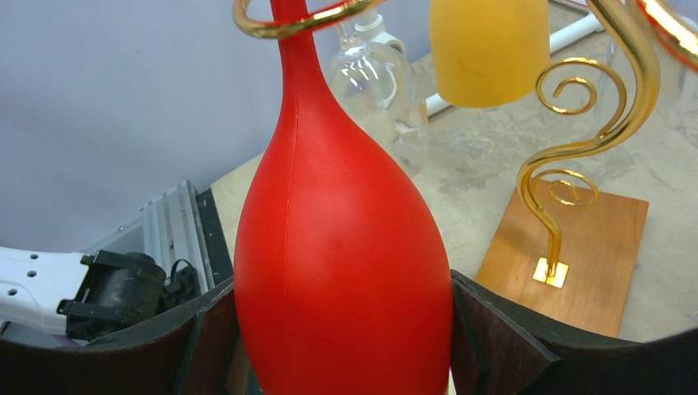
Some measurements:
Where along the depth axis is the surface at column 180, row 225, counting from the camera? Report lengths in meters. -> About 0.576 meters.
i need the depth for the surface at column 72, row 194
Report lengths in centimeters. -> About 55.9 centimeters.
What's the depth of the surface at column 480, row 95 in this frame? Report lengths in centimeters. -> About 25.5 centimeters.
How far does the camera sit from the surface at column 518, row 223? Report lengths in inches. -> About 14.6 inches.
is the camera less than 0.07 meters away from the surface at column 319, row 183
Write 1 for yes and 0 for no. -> 0
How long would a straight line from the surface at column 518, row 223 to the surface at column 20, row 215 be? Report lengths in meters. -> About 0.704 meters.
